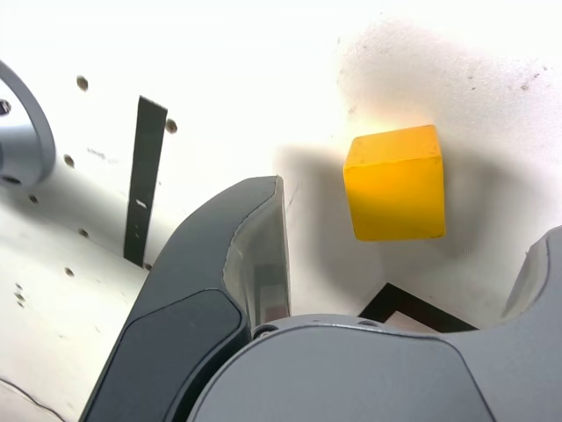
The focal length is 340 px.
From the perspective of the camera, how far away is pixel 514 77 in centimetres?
14.7

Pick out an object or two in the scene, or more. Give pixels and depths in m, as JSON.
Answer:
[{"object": "cube", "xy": [395, 183], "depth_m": 0.147}]

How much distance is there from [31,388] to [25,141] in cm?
50.2

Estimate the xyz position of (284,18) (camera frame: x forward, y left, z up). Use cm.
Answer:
(16.2, -0.3, 9.2)

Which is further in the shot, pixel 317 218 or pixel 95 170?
pixel 95 170

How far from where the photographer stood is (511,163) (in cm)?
16.5

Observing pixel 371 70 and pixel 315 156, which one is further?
pixel 315 156

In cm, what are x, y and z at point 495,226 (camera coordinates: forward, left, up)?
(18.4, -11.7, -0.8)

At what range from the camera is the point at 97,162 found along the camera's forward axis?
247mm

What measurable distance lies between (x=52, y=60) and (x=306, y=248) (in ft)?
0.660

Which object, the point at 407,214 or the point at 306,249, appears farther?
the point at 306,249

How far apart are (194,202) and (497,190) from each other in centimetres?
18.2

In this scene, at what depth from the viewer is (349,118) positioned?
17.7 cm

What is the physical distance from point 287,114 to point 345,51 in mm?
43

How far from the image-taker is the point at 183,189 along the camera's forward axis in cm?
23.6

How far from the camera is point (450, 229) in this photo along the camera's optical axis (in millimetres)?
193

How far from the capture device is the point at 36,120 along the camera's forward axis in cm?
23.4

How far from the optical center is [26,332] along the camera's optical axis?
44.0 cm
